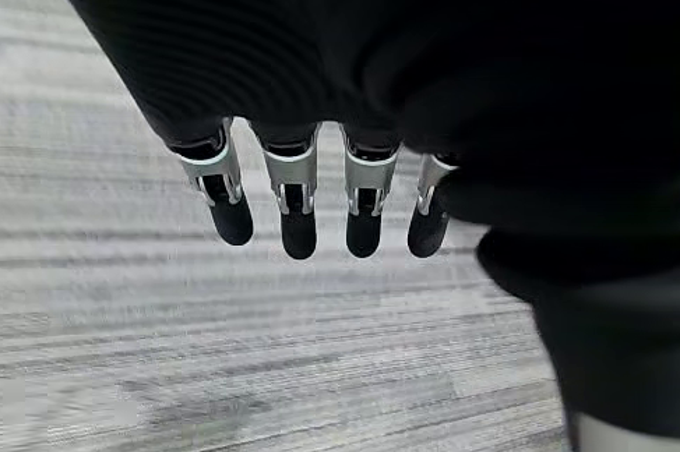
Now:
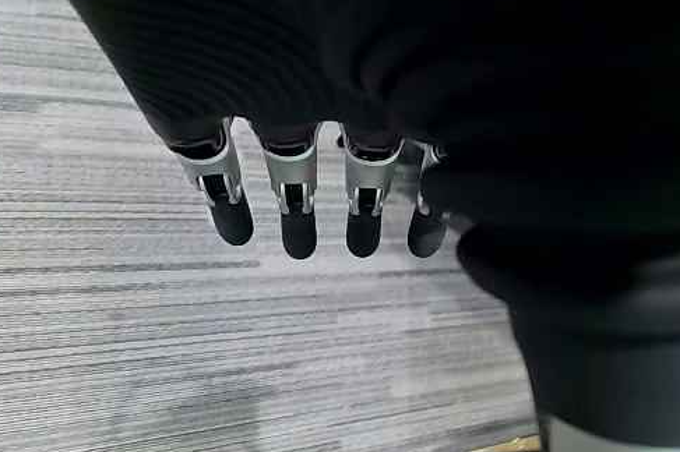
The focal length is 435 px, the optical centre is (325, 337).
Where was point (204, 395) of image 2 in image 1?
[223, 399]
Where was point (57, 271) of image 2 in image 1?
[19, 238]
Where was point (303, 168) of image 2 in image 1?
on the gripper
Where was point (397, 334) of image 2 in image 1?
[451, 320]
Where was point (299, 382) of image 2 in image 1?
[343, 380]
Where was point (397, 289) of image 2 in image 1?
[443, 268]
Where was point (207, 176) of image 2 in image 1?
on the gripper
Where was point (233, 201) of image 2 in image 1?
on the gripper
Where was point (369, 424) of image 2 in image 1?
[435, 432]
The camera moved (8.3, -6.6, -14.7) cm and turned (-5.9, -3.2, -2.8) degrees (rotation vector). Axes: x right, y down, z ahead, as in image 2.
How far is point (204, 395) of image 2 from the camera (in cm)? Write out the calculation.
Same point in image 1: (223, 399)
Lens distortion: small
Corrected for the turn = (223, 399) rotated by (5.9, 3.2, 2.8) degrees = (247, 349)
Shift in y = 349 - 395 = -46 px
Pixels from centre = 349 - 337 = 12 px
Depth = (focal length · move down - pixels from centre · move ahead) / shift = (435 · (-6.6) - 12 · (-14.7)) / (-46) = (-2871 - (-176.4)) / (-46) = -2694.6 / (-46) = 58.6 cm
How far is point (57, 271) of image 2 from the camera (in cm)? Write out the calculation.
Same point in image 1: (19, 238)
Lens distortion: small
Corrected for the turn = (19, 238) rotated by (5.9, 3.2, 2.8) degrees = (52, 180)
Shift in y = 180 - 271 = -91 px
Pixels from centre = 180 - 337 = -157 px
Depth = (focal length · move down - pixels from centre · move ahead) / shift = (435 · (-6.6) - (-157) · (-14.7)) / (-91) = (-2871 - 2307.9) / (-91) = -5178.9 / (-91) = 56.9 cm
